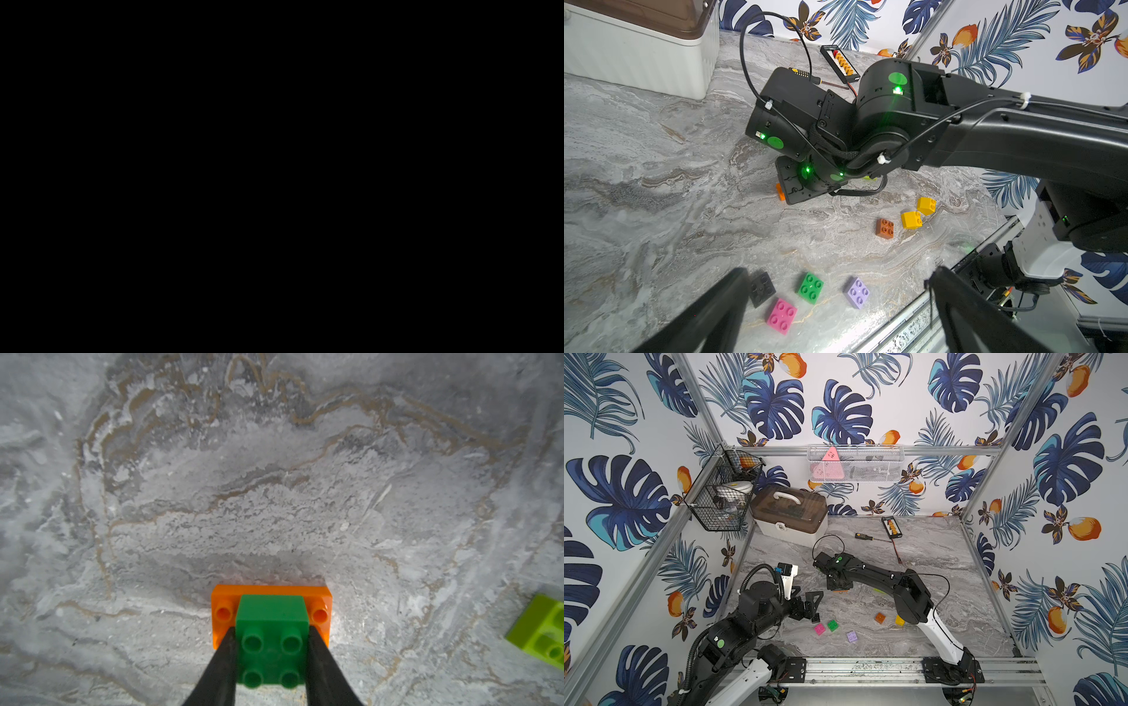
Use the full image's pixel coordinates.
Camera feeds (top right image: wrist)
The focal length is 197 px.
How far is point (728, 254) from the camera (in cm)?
30.2
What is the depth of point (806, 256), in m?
0.346
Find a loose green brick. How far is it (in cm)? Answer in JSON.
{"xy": [810, 287], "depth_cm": 31.1}
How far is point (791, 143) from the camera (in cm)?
19.5
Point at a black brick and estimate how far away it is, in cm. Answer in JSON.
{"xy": [762, 289], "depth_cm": 28.4}
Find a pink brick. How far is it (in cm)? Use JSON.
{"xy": [781, 315], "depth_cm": 28.1}
